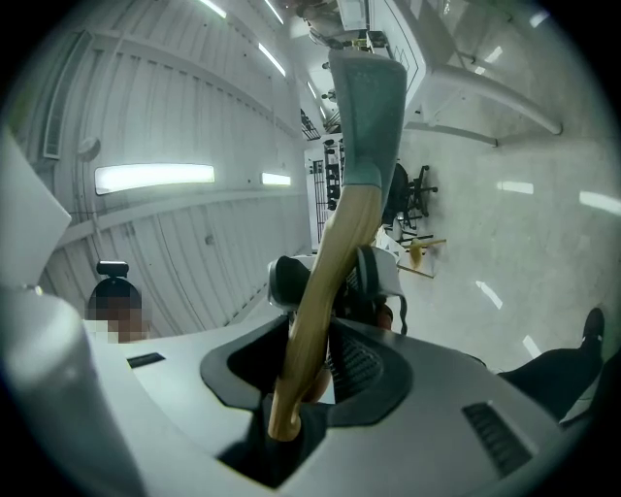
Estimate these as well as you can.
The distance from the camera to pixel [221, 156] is 1.86 m.
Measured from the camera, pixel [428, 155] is 1.49 m away.
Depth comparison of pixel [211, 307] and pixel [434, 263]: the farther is pixel [211, 307].
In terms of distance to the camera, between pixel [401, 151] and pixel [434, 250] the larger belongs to pixel [401, 151].
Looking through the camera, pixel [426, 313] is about 1.60 m away.
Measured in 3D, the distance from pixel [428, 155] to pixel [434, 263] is 1.45 m.
